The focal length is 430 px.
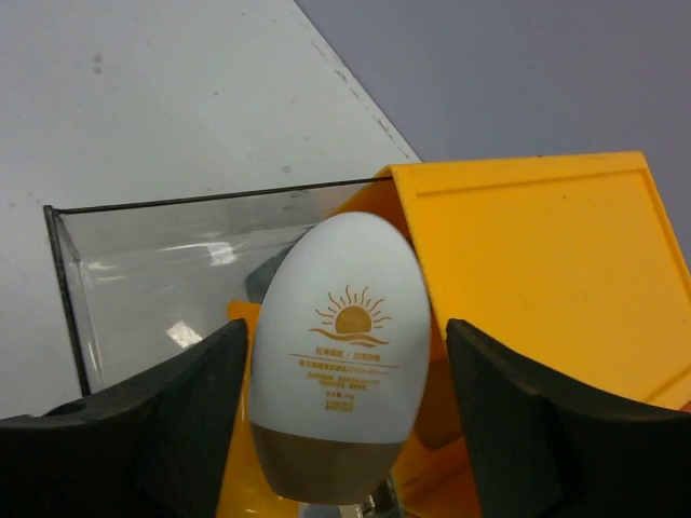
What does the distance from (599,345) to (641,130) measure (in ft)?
0.82

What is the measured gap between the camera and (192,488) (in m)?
0.10

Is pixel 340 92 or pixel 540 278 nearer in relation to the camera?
pixel 540 278

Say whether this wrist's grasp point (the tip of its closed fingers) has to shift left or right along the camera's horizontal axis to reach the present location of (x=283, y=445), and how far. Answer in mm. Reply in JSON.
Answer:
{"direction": "left", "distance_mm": 19}

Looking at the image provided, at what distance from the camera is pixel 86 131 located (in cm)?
34.1

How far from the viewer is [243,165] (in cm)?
40.3

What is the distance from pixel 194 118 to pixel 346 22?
20.7 centimetres

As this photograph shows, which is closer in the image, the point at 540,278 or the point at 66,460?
the point at 66,460

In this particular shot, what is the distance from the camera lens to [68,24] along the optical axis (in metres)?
0.35

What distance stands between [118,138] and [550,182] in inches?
13.08

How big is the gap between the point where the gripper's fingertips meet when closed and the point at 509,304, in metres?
0.09

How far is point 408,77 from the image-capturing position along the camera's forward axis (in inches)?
18.43

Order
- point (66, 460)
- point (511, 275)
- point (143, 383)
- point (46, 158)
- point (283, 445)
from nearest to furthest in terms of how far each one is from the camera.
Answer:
point (66, 460)
point (143, 383)
point (283, 445)
point (511, 275)
point (46, 158)

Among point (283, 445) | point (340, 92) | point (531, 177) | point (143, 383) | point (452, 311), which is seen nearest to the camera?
point (143, 383)

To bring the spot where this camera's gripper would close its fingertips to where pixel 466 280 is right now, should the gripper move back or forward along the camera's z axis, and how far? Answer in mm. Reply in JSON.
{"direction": "forward", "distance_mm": 43}

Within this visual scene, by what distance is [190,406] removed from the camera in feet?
0.31

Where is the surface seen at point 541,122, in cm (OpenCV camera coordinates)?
(18.9, -13.8, 41.8)

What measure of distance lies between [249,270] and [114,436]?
1.051 feet

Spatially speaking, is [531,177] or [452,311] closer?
[452,311]

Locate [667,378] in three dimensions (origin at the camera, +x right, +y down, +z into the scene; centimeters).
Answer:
(19.4, 7.1, 25.7)

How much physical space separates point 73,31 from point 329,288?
1.222 feet

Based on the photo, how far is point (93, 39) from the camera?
36.1 centimetres

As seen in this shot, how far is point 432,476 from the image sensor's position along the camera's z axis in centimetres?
21.4

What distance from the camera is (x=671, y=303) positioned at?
279 millimetres

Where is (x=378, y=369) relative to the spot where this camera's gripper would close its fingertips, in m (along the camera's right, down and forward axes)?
(0.011, 0.011, -0.012)

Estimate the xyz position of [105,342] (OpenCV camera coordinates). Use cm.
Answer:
(-18.2, 6.0, 31.2)

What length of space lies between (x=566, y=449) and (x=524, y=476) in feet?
0.07
